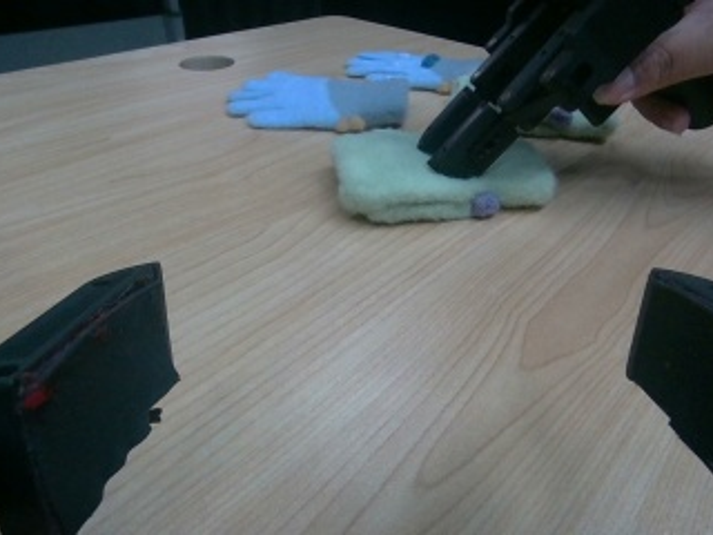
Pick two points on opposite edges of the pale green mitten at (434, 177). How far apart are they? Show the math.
True span ≈ 11.0 cm
Edge pixels: (337, 177), (555, 177)
Span in the image = 555 − 337 = 218 px
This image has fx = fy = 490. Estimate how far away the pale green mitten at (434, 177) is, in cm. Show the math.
Depth = focal length × true span ÷ span in the image = 490 × 11.0 ÷ 218 = 24.7 cm
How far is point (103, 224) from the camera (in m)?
0.230
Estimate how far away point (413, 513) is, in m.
0.126
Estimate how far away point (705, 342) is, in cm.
7.5
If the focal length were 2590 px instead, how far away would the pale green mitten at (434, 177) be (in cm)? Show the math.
Depth = focal length × true span ÷ span in the image = 2590 × 11.0 ÷ 218 = 130.7 cm
